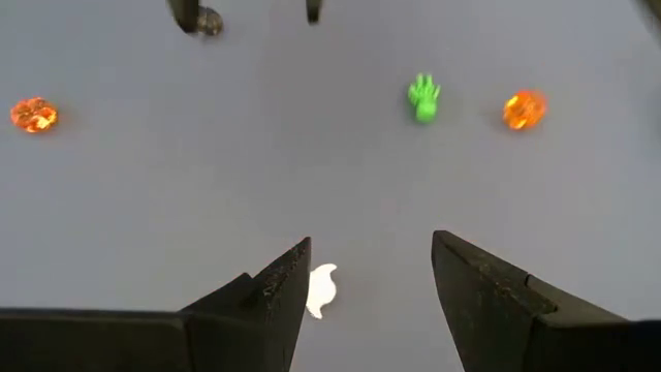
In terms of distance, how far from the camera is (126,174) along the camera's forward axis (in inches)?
7.98

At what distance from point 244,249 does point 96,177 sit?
106 millimetres

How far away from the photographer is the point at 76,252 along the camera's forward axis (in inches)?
7.10

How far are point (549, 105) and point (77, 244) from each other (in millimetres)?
305

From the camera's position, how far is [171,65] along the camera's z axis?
24.4cm

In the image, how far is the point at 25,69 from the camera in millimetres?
242

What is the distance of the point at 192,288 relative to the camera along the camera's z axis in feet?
0.564

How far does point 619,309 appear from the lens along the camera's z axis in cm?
16.8

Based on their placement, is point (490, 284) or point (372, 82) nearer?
point (490, 284)

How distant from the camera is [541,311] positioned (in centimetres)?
5.8

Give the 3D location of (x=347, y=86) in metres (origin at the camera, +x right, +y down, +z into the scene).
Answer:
(0.010, -0.072, 0.235)

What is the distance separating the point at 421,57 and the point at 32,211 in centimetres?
27.0

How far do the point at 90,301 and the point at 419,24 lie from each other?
0.936ft

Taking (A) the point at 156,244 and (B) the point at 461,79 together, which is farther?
(B) the point at 461,79

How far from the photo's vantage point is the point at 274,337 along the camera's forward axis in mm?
66

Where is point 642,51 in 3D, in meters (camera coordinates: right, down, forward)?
(0.233, -0.104, 0.250)

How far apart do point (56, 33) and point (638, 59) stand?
0.445m

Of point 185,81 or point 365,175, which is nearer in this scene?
point 365,175

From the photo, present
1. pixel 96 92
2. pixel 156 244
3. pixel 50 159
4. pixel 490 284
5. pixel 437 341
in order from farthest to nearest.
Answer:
1. pixel 96 92
2. pixel 50 159
3. pixel 156 244
4. pixel 437 341
5. pixel 490 284

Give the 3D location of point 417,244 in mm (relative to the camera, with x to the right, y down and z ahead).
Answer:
(46, 30, 183)

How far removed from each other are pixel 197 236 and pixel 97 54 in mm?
176

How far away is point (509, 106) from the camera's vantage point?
0.694 feet

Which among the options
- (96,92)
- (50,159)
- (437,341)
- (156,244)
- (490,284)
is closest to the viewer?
(490,284)
